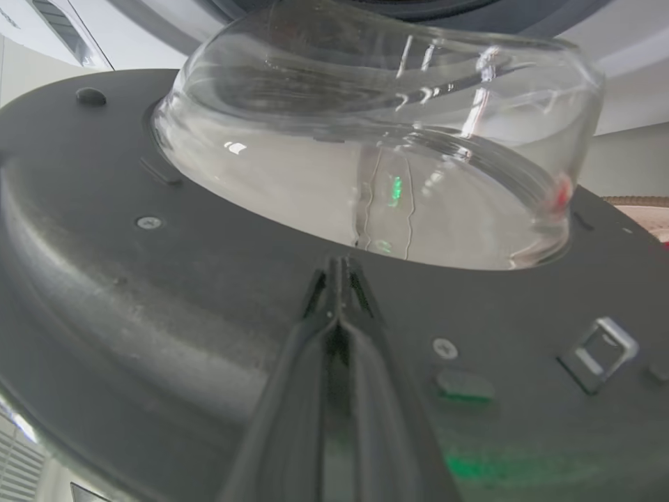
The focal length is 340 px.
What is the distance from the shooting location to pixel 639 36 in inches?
11.07

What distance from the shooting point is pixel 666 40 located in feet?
0.906

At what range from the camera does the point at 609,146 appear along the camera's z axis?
534 mm

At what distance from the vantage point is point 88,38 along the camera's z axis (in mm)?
341

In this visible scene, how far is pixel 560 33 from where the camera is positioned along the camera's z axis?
299 mm

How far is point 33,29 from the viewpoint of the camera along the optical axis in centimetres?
32.7

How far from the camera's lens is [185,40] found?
0.371 metres

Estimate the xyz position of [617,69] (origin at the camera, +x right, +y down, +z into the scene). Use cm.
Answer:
(27.6, -17.7, 32.5)

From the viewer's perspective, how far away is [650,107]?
40.1 cm

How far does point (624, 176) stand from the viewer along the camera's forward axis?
0.517 metres
